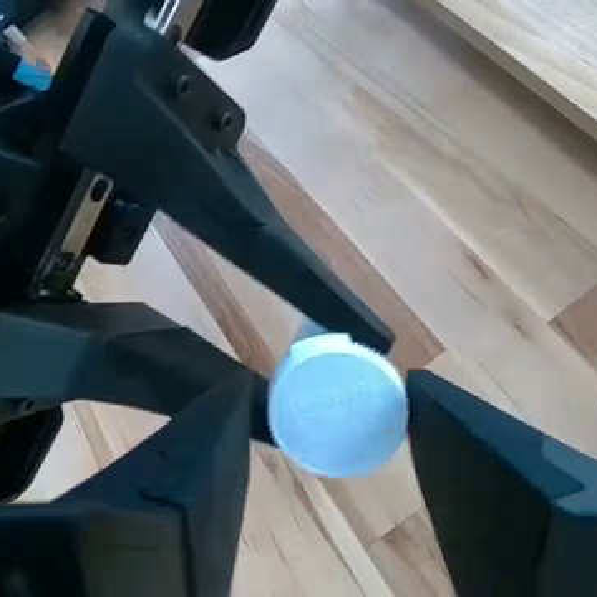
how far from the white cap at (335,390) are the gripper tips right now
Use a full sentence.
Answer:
The distance separating the white cap at (335,390) from the fingertips is 0.7 cm.
